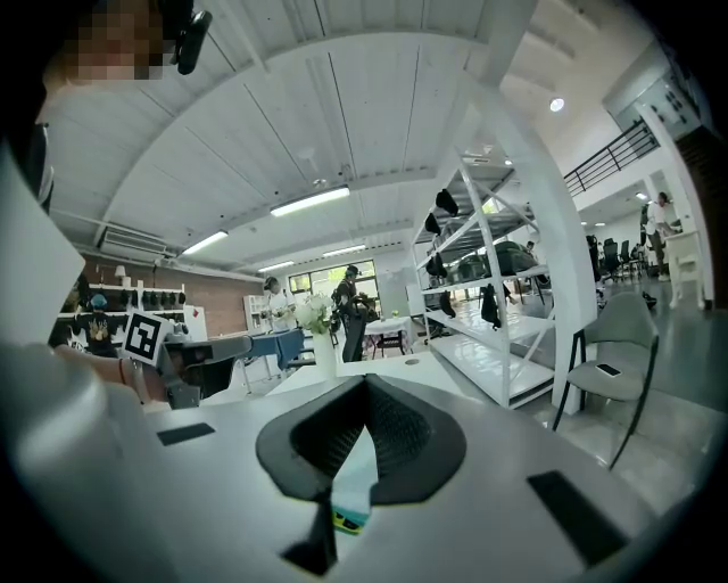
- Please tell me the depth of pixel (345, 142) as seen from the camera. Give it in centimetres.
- About 165.5 cm
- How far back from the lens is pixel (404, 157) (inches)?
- About 79.6 in
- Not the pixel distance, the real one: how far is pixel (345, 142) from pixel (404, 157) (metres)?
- About 0.869 m
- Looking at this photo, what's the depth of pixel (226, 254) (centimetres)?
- About 384.8 cm
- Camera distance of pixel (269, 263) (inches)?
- About 183.3 in
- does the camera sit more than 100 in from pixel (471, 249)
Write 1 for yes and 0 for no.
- 0
